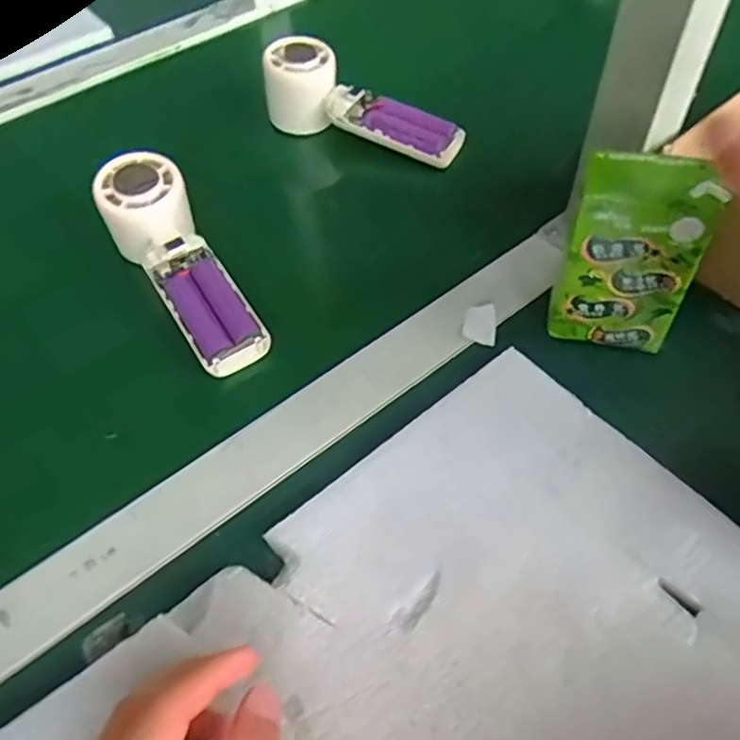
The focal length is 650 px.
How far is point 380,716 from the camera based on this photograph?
10.76 inches

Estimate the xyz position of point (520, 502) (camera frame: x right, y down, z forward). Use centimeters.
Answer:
(7.6, 6.7, 32.9)

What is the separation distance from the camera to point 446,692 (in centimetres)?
27.8

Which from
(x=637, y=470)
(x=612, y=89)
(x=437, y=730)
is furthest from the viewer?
(x=612, y=89)

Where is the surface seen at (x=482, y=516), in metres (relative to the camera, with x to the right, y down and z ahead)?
(0.056, 0.073, 0.325)

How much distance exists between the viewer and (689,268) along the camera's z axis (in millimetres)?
332

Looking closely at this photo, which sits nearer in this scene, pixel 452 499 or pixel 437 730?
pixel 437 730

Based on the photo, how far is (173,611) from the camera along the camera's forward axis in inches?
11.98

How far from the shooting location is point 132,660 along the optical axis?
291mm

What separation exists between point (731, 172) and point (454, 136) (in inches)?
11.00

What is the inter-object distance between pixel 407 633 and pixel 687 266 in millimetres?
228

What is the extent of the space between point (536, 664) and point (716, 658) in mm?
78

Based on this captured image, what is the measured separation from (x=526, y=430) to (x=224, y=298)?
19.9 cm

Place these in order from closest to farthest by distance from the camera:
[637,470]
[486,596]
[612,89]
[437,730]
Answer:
[437,730] < [486,596] < [637,470] < [612,89]

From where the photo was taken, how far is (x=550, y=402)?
358 millimetres

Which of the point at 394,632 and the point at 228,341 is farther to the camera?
the point at 228,341

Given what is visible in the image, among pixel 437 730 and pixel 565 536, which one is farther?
pixel 565 536

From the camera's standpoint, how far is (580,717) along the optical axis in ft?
0.887

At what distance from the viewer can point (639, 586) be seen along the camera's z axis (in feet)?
0.987

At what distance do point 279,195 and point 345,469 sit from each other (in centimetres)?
43.4

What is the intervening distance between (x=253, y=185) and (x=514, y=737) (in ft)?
1.898

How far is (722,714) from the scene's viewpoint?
27.0 cm

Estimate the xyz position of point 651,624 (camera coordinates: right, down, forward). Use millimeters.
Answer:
(126, 114, 292)
